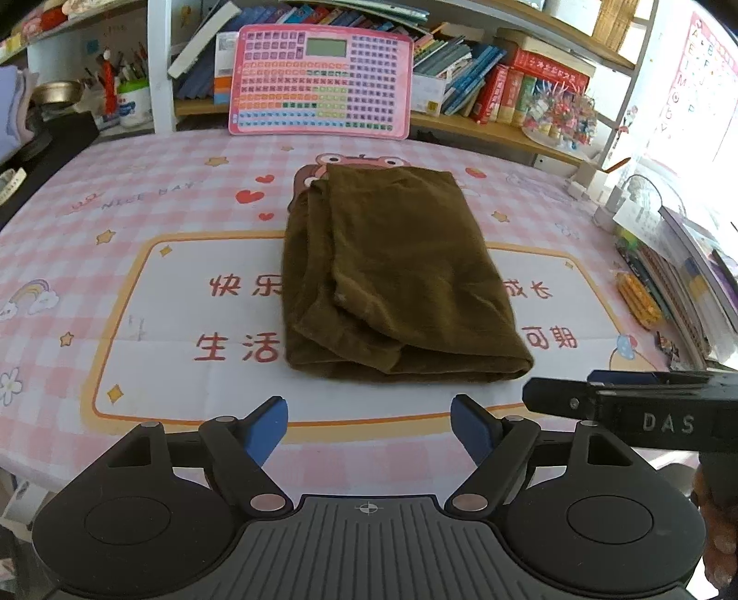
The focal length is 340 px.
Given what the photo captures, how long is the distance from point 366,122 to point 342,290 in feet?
1.500

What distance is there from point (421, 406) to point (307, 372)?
8.0 centimetres

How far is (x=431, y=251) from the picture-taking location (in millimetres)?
253

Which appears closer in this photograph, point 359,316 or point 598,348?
point 359,316

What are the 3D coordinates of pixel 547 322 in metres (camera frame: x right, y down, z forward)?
(0.171, 0.004, 0.302)

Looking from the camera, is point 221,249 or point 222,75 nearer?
point 221,249

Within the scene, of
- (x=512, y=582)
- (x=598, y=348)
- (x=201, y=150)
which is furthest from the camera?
(x=201, y=150)

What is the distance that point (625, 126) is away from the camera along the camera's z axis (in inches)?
20.16

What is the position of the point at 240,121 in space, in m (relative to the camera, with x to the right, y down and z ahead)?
(-0.217, -0.328, 0.479)

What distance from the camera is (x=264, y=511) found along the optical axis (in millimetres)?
57

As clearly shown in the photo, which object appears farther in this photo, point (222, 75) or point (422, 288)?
point (222, 75)

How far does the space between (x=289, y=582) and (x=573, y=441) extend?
7.9 cm

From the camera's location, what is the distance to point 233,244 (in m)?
0.306

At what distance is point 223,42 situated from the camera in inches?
16.15

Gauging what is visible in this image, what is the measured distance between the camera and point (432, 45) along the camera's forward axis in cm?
50.4

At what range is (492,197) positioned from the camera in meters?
0.461

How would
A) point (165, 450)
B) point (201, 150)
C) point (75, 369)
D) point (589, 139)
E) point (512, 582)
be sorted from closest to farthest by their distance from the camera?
point (512, 582)
point (165, 450)
point (75, 369)
point (201, 150)
point (589, 139)

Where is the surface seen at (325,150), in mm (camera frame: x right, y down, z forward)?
(-68, -257, 481)

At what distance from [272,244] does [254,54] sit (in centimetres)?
40.9

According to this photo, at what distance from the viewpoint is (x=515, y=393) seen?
243 mm

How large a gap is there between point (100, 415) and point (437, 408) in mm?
236

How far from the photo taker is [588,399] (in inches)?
4.84

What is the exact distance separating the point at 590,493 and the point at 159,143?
671mm
